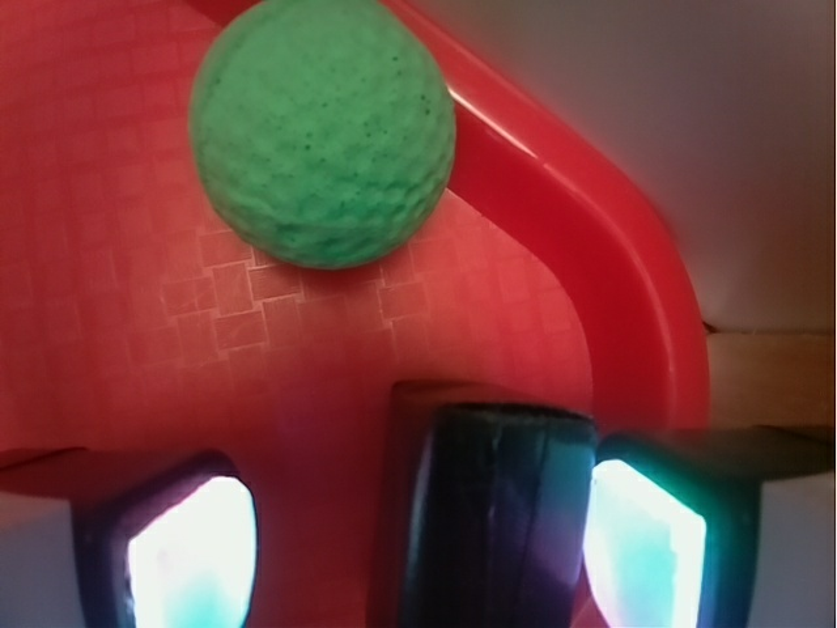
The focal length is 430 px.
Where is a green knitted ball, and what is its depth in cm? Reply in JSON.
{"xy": [323, 130], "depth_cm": 5.1}
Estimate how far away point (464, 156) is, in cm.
8.3
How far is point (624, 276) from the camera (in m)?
0.084
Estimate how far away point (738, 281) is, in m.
0.083
